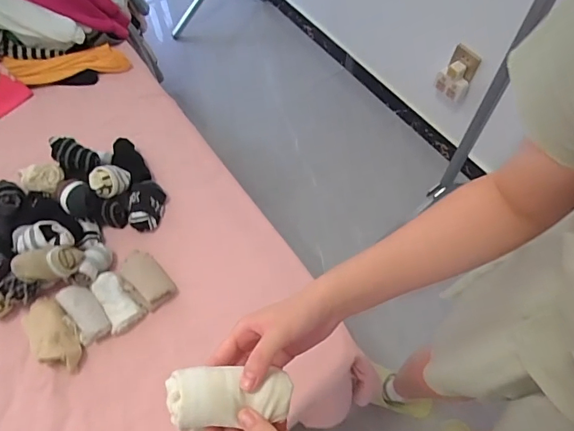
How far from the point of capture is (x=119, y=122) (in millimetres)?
981

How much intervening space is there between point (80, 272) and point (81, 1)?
693 mm

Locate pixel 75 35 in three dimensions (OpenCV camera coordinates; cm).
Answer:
(-50.9, -43.4, 99.6)

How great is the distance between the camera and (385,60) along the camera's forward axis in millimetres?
1474

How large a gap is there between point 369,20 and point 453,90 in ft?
1.11

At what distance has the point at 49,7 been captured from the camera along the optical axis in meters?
0.95

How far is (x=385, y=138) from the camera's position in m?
1.98

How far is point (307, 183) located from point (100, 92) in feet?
3.77

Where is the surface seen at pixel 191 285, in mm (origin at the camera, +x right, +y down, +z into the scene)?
(-172, 126, 758)

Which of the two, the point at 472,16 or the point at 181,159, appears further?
the point at 472,16

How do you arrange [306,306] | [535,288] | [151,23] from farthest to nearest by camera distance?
[151,23] → [535,288] → [306,306]

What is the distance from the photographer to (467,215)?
38.0cm

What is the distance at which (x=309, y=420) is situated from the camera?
861 mm

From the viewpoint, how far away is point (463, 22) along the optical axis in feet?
4.63

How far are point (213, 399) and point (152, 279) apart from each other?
0.45 meters

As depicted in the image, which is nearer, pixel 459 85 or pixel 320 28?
pixel 459 85

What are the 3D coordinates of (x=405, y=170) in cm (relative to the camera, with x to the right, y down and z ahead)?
(53.7, -20.4, 197.1)

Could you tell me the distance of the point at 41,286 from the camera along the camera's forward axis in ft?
2.42

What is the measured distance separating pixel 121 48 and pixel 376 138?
4.070 ft

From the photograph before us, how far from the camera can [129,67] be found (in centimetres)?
102.2

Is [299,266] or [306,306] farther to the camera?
[299,266]

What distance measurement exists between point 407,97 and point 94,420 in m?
1.38

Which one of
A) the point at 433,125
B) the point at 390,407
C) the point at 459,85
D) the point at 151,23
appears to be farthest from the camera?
the point at 151,23
